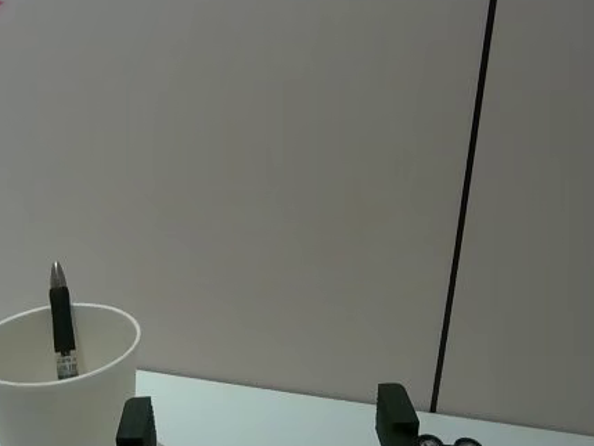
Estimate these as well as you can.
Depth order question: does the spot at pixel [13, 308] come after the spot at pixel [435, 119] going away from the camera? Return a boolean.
True
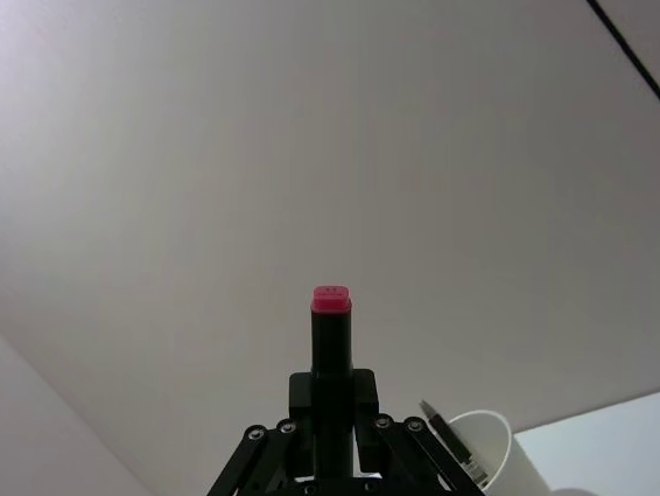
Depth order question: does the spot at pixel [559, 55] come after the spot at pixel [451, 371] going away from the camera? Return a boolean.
False
